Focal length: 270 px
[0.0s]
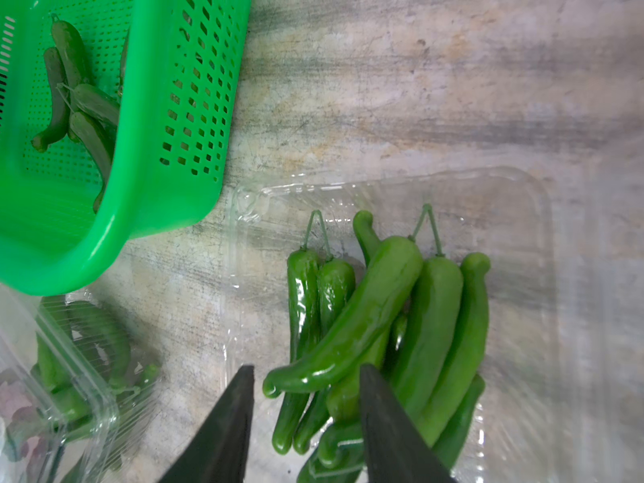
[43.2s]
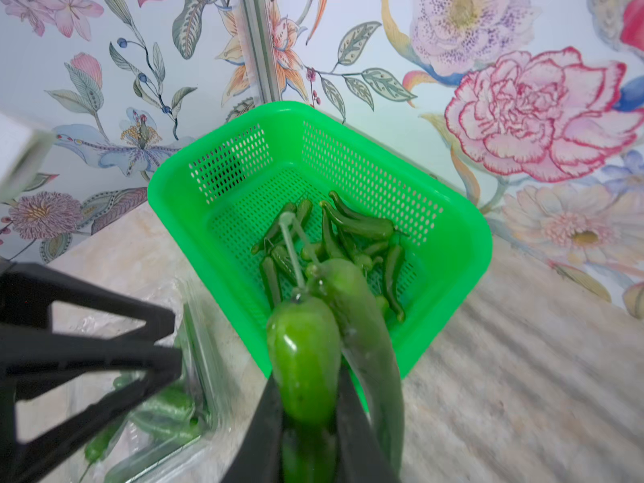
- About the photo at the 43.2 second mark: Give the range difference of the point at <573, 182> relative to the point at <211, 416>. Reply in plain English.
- The point at <573, 182> is more remote from the camera than the point at <211, 416> by 4.6cm.
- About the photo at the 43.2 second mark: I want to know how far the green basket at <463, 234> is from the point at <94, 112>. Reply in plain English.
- A string stretched from the green basket at <463, 234> to the point at <94, 112> would measure 52.2cm.
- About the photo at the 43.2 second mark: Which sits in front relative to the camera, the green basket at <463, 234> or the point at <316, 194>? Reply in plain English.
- Out of the green basket at <463, 234> and the point at <316, 194>, closest to the camera is the green basket at <463, 234>.
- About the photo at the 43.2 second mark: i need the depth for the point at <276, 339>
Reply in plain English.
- The camera is separated from the point at <276, 339> by 6.9cm.
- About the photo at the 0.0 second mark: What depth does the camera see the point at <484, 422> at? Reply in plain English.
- The camera is separated from the point at <484, 422> by 14.5cm.
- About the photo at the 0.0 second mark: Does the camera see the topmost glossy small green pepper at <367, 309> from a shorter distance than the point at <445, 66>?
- Yes.
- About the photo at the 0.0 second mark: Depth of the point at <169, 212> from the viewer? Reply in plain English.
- The z-distance from the camera to the point at <169, 212> is 14.3cm.
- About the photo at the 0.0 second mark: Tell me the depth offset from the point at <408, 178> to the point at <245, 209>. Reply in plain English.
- Behind the point at <408, 178>, at a greater camera distance, sits the point at <245, 209>, by 3.4cm.
